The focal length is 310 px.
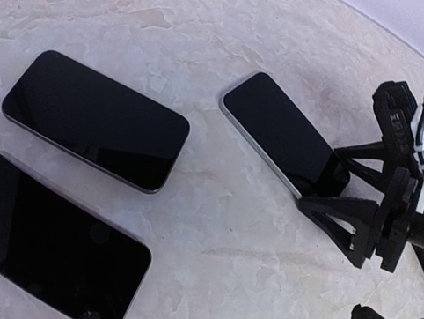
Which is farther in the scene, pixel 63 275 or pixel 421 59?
pixel 421 59

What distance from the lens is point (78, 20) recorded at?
257mm

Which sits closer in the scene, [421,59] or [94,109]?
[94,109]

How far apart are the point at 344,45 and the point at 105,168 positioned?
0.362m

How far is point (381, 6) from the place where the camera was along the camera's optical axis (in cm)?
46.7

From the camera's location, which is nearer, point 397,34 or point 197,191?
point 197,191

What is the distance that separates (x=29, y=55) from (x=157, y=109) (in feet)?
0.415

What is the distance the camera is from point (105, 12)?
0.271 metres

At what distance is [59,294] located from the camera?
0.585ft

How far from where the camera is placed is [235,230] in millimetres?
248

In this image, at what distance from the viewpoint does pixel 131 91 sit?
246mm

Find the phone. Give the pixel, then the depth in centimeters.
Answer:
[279, 132], 29.1 centimeters

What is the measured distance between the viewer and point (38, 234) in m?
0.186

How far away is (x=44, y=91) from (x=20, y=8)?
10.9 centimetres

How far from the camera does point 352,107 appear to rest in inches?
13.99

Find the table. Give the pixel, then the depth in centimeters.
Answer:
(231, 246), 24.2 centimeters

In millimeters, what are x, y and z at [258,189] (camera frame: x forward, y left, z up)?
(268, -40, -26)

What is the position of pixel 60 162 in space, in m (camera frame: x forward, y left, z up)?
(0.214, 0.113, -0.001)

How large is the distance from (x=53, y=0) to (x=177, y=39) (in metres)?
0.135
